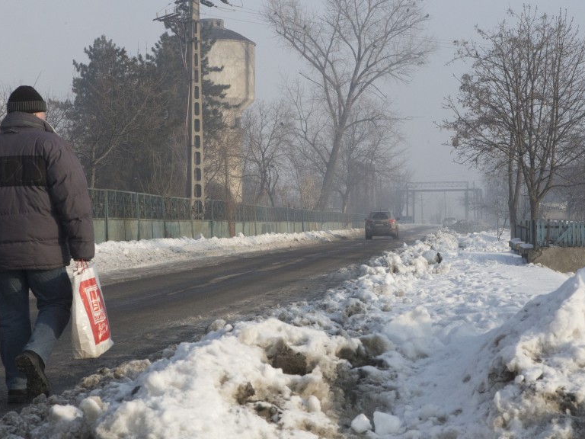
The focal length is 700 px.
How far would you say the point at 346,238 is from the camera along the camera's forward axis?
4788 centimetres

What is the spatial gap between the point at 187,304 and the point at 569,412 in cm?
660

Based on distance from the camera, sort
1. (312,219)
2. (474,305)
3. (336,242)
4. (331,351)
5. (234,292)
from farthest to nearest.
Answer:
(312,219)
(336,242)
(234,292)
(474,305)
(331,351)

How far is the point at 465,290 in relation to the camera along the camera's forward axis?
9.23 meters

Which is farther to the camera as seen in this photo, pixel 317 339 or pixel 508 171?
pixel 508 171

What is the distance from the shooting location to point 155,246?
918 inches

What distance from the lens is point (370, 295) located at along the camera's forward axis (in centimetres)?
848

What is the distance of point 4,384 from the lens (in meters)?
5.06

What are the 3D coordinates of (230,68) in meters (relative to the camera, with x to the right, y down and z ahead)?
(-4.57, -11.08, 51.52)

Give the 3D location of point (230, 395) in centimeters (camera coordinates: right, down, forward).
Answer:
(-33, 94, 372)

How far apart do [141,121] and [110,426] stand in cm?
3244

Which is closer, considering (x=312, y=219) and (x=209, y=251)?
(x=209, y=251)

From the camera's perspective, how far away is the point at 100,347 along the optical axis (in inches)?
186

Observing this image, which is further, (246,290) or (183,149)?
(183,149)

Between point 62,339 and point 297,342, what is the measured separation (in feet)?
10.2

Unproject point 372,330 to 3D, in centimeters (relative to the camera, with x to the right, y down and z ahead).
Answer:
(72, 99, 625)

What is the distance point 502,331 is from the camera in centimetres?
450

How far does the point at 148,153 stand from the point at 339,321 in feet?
101

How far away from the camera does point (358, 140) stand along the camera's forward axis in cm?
6528

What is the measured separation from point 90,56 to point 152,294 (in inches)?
1538

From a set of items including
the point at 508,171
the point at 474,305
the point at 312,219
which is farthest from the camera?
the point at 312,219

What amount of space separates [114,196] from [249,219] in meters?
14.6

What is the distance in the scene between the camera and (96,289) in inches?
189
